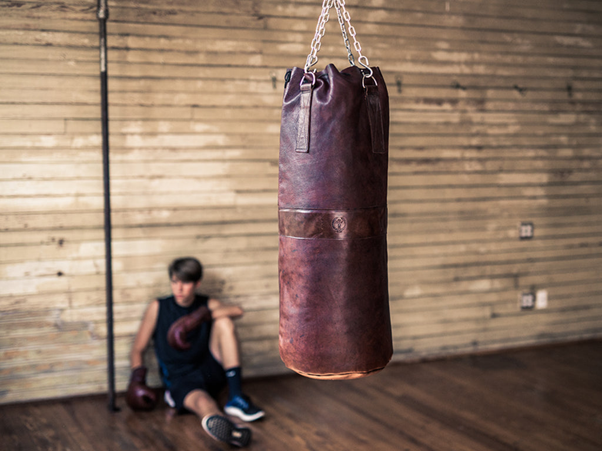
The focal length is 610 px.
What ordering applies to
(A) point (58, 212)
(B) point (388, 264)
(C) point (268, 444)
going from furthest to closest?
1. (B) point (388, 264)
2. (A) point (58, 212)
3. (C) point (268, 444)

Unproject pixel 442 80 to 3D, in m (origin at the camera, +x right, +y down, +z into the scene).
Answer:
(1.10, -1.13, 4.77)

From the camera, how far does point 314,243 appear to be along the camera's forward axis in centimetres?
188

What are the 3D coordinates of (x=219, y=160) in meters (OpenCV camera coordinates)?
(-0.57, -0.45, 4.29)

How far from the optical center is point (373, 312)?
1923mm

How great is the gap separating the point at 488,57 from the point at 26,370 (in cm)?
408

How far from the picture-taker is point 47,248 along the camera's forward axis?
3.98 metres

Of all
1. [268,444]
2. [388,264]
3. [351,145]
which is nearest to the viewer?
[351,145]

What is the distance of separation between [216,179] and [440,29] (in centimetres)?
209

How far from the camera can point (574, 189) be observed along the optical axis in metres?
5.18

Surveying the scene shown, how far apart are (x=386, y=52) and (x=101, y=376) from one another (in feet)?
10.1

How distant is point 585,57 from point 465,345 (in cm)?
259

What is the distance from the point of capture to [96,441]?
3363 mm

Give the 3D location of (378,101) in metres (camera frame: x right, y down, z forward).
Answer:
(0.25, -0.39, 1.94)

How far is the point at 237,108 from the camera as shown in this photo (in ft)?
14.1

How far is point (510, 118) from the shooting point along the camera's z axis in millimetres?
4965

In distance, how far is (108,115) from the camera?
13.2ft

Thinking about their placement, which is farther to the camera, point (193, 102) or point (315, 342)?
point (193, 102)

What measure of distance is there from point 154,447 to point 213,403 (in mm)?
468

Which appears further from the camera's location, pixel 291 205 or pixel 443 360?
pixel 443 360

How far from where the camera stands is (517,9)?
4.89 metres

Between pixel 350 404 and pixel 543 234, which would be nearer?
pixel 350 404

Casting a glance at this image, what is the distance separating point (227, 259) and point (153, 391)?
1035mm
